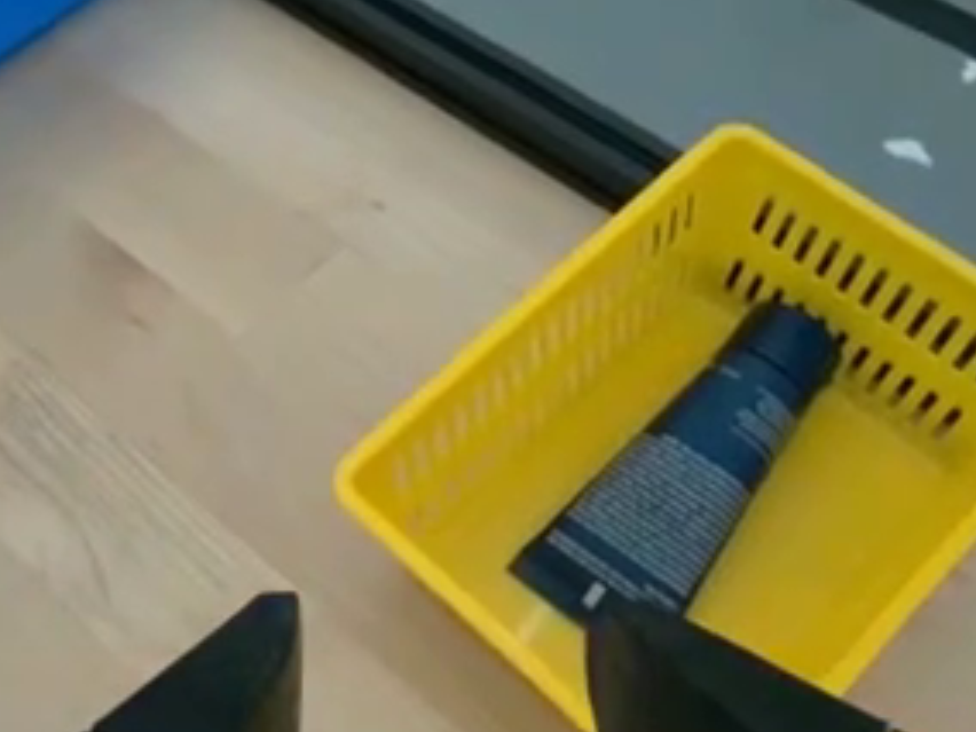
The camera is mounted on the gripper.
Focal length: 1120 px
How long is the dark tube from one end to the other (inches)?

4.0 inches

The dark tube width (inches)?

1.3 inches

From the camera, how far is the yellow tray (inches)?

11.7 inches

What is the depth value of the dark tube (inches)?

11.5 inches

